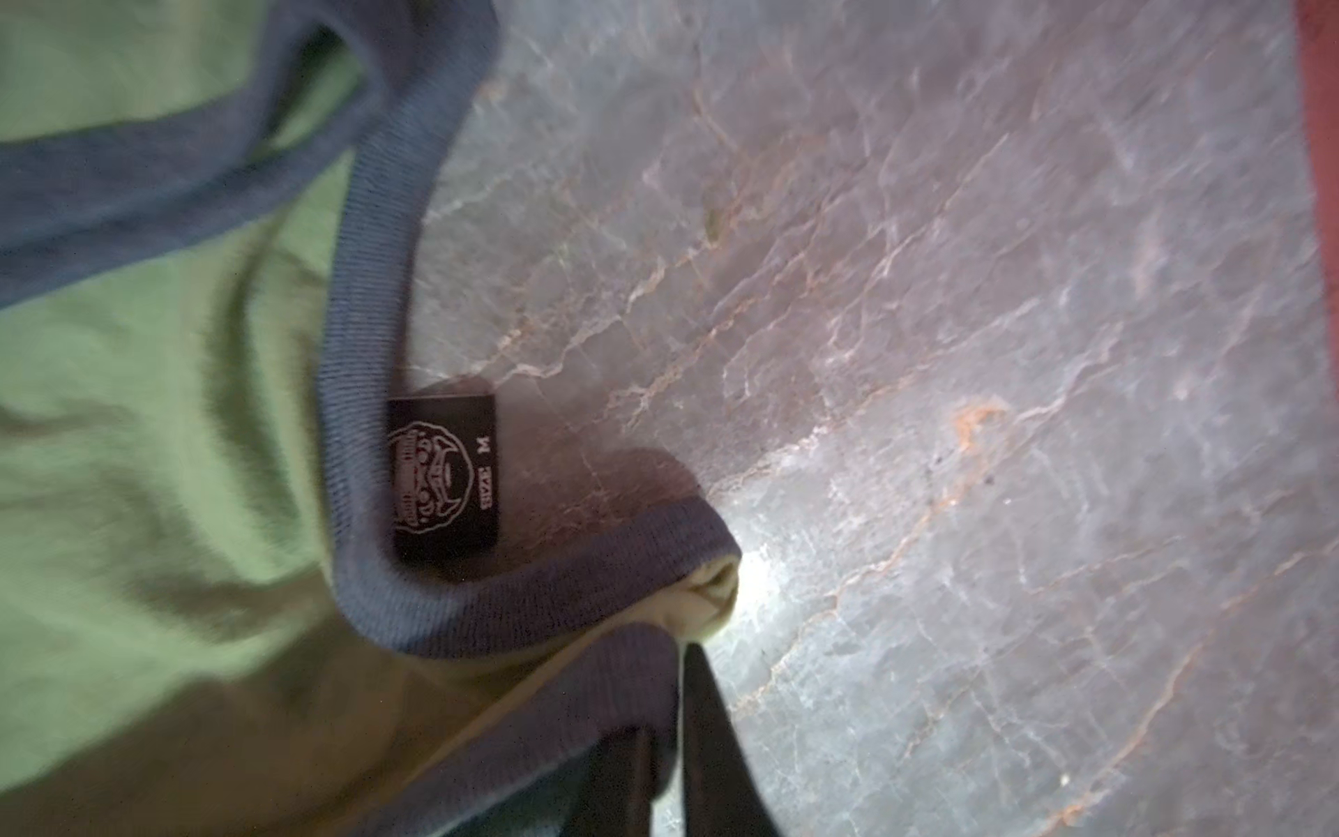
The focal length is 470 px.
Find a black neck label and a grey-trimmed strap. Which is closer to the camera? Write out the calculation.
Black neck label: pixel (443, 478), depth ≈ 12.3 cm
Grey-trimmed strap: pixel (637, 681), depth ≈ 8.4 cm
Comparison: 8.4 < 12.3
Closer to the camera: grey-trimmed strap
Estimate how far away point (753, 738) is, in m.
0.149
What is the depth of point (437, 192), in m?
0.117
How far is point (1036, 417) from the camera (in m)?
0.152
